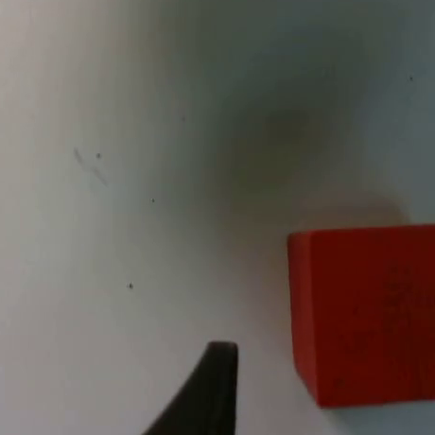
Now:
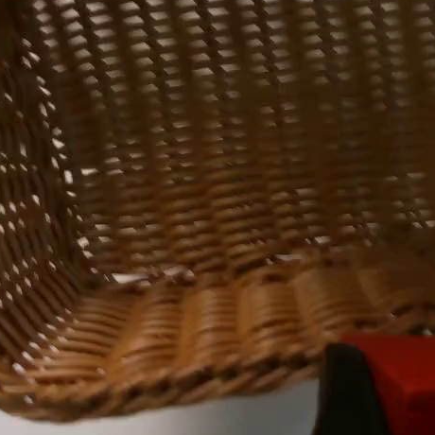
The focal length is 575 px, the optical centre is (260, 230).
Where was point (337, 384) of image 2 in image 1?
on the gripper
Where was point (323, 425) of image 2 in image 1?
on the gripper
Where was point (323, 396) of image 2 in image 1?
on the gripper
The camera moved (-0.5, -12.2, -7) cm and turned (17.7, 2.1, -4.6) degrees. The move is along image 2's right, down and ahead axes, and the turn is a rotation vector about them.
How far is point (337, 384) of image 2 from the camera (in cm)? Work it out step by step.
Same point in image 1: it moves with the camera, so can't triangulate
Depth ≈ 9.8 cm
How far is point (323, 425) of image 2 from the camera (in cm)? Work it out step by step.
Same point in image 1: it moves with the camera, so can't triangulate
Depth ≈ 8.6 cm
